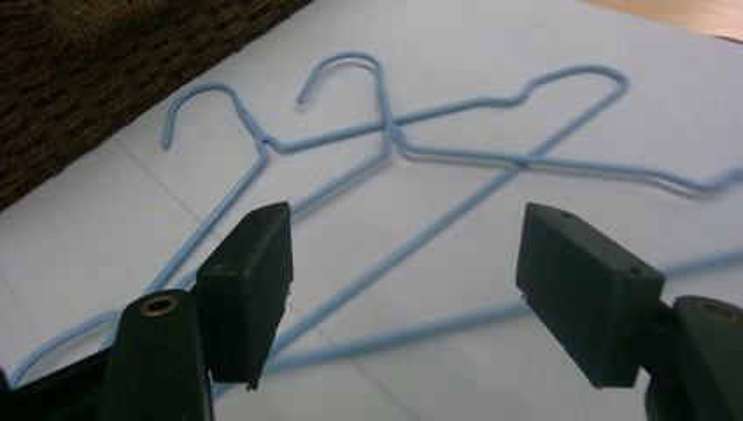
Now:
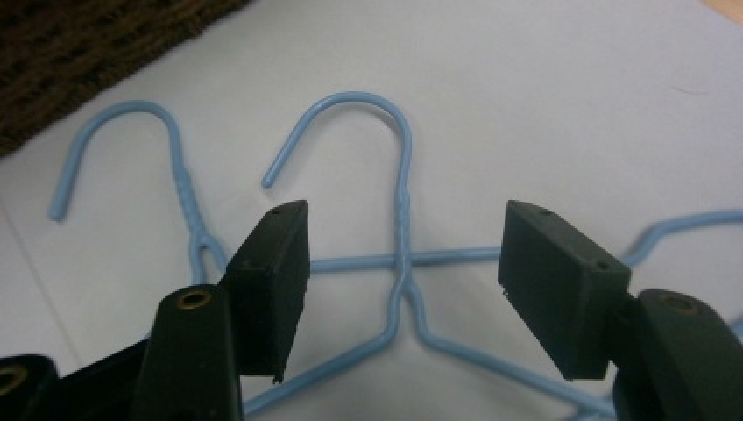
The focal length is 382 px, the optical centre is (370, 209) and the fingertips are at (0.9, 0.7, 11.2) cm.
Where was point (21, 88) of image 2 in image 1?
[142, 77]
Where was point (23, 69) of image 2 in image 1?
[145, 64]
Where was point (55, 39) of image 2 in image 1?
[164, 46]
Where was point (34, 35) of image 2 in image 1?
[154, 43]
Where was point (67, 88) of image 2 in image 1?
[165, 80]
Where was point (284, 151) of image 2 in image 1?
[307, 84]
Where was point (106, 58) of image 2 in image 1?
[187, 61]
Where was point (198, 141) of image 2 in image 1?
[250, 96]
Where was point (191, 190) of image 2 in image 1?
[250, 116]
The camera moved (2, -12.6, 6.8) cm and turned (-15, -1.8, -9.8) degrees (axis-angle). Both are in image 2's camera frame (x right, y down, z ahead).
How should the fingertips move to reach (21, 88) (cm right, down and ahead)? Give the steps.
Same point in image 1: (142, 77)
Lens distortion: small
With the camera's turn undone = (142, 77) rotated by (15, 1.8, 9.8) degrees = (163, -89)
Parallax in y = -89 - 88 = -177 px
Pixels from centre = -89 - 209 = -298 px
Depth = (focal length * move down - pixels from centre * move ahead) / parallax = (382 * (-12.6) - (-298) * 6.8) / (-177) = (-4813.2 - (-2026.4)) / (-177) = -2786.8 / (-177) = 15.7 cm
Right of the camera ~ -14.5 cm
Down from the camera ~ -5.0 cm
Offset = (right, down, depth) - fingertips = (-14.5, -5.0, 15.7) - (0.9, 0.7, 11.2) = (-15.4, -5.7, 4.5) cm
Would closing now pinch that exact spot? no
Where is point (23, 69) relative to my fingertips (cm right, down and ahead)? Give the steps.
Same point in image 1: (145, 64)
Lens distortion: small
With the camera's turn undone = (145, 64) rotated by (15, 1.8, 9.8) degrees = (166, -105)
Parallax in y = -105 - 69 = -174 px
Pixels from centre = -105 - 209 = -314 px
Depth = (focal length * move down - pixels from centre * move ahead) / parallax = (382 * (-12.6) - (-314) * 6.8) / (-174) = (-4813.2 - (-2135.2)) / (-174) = -2678 / (-174) = 15.4 cm
Right of the camera = (x - centre x) * depth / focal length = (23 - 370) * 15.4 / 382 = -14.0 cm
Down from the camera = (y - centre y) * depth / focal length = (69 - 209) * 15.4 / 382 = -5.6 cm
Offset = (right, down, depth) - fingertips = (-14.0, -5.6, 15.4) - (0.9, 0.7, 11.2) = (-14.9, -6.3, 4.2) cm
Would closing now pinch that exact spot? no
